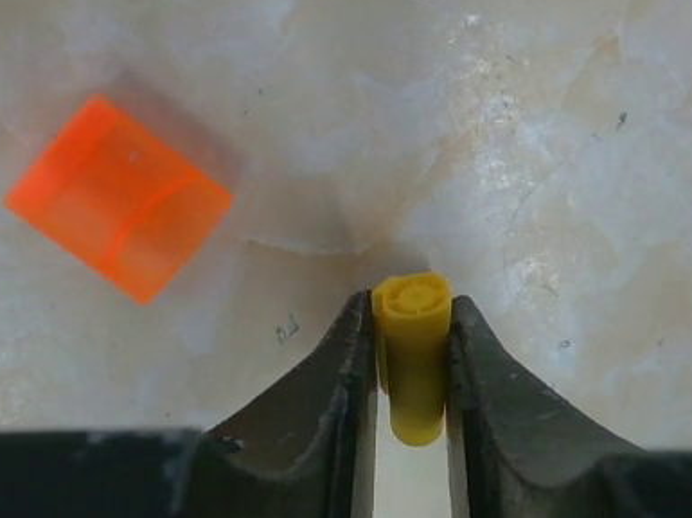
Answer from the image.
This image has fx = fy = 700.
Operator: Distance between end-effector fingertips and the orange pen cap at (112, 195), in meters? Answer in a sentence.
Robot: The Euclidean distance from the gripper fingertips to the orange pen cap at (112, 195) is 0.064 m.
